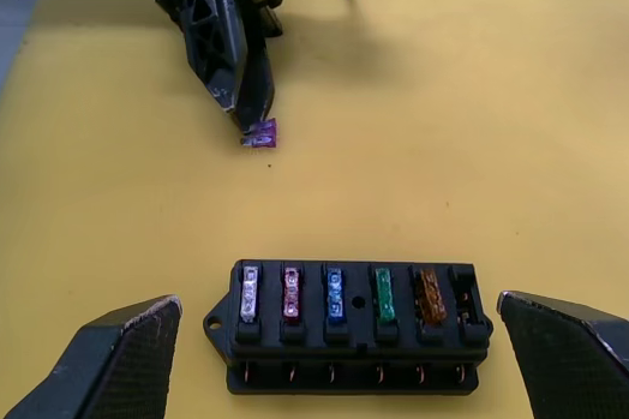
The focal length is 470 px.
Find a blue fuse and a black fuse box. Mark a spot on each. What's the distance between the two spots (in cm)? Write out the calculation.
Blue fuse: pixel (335, 273), depth ≈ 17.5 cm
Black fuse box: pixel (407, 336), depth ≈ 16.6 cm
Gap across the image ≈ 3.3 cm
Depth gap = 17.5 − 16.6 = 0.9 cm
Total distance = √(gap across the image² + depth gap²) = √(3.3² + 0.9²) = 3.4 cm
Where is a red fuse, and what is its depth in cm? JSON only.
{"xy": [292, 276], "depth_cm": 17.3}
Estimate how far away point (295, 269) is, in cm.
17.6
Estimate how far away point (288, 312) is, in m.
0.164
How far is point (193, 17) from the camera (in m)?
0.222
